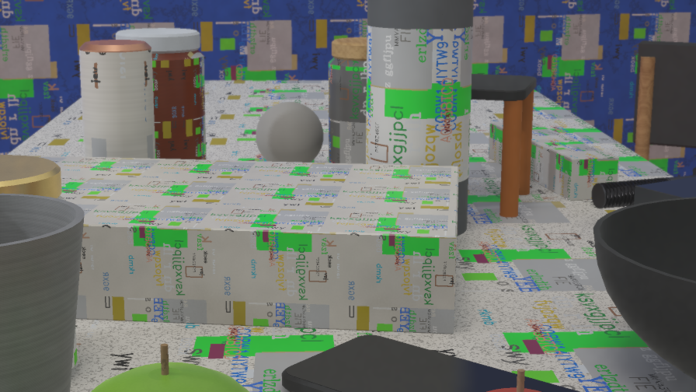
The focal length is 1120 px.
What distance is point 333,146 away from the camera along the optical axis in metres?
0.996

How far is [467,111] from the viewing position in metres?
0.801

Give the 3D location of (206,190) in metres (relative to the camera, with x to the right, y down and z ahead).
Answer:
(-0.089, -0.004, 0.704)

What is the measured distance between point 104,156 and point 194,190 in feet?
0.503

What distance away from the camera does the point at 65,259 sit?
16.10 inches

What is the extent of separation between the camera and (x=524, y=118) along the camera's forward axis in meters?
0.928

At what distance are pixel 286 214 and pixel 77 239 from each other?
237 mm

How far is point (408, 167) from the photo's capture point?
2.547 feet

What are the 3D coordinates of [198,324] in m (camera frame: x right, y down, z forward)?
(-0.084, 0.072, 0.625)

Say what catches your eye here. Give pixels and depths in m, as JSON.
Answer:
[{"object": "can", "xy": [117, 99], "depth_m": 0.817}, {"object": "ball", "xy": [289, 134], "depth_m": 1.006}, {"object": "box", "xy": [266, 243], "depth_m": 0.610}]

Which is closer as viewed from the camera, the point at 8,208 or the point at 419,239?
the point at 8,208

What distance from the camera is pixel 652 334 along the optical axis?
514 mm

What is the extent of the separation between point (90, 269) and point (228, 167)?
0.565ft

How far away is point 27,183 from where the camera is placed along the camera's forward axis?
50.5 centimetres

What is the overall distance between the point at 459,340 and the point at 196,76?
396 mm

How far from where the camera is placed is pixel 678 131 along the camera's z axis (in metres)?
2.190

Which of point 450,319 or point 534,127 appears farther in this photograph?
point 534,127

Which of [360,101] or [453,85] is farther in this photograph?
[360,101]
